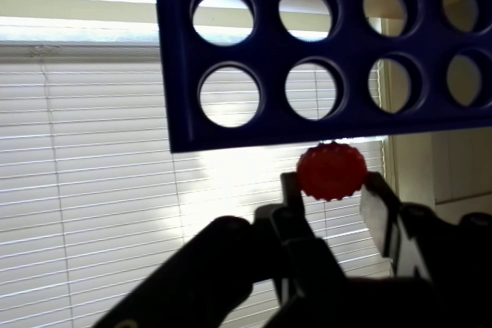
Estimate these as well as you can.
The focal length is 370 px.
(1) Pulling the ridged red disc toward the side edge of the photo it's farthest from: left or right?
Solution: left
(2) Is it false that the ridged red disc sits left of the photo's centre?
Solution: yes
